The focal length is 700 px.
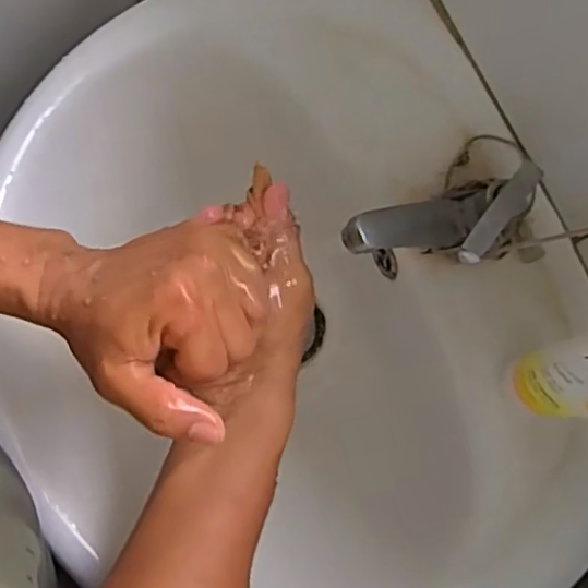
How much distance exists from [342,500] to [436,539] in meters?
0.080

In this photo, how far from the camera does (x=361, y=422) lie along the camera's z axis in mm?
560

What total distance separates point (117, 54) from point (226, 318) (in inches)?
10.11

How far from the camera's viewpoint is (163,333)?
1.006ft

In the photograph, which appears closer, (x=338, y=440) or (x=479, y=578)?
(x=479, y=578)

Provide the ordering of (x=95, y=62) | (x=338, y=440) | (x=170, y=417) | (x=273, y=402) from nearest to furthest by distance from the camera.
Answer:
(x=170, y=417) < (x=273, y=402) < (x=95, y=62) < (x=338, y=440)

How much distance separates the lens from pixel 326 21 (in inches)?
19.63

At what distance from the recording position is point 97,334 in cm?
31.1

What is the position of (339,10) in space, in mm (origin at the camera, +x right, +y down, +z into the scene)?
(31, -200, 499)

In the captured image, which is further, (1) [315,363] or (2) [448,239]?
(1) [315,363]

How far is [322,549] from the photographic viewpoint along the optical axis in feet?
1.632

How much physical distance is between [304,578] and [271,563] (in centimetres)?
3.2

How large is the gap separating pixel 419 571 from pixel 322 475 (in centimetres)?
11.4

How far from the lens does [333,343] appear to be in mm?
596

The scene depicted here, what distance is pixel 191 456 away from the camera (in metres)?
0.373

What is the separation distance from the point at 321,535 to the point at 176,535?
0.602ft

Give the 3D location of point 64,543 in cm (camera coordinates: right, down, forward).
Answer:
(-14.0, 15.3, 41.3)

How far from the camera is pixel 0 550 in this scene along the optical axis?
31.9 centimetres

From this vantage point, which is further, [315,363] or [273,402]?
[315,363]

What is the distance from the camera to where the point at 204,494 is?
36.1 cm

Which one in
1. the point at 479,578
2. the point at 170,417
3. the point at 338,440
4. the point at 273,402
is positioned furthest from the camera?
the point at 338,440

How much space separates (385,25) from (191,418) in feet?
1.095

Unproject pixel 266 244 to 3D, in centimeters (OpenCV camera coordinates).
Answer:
(-1.6, -2.7, 39.0)
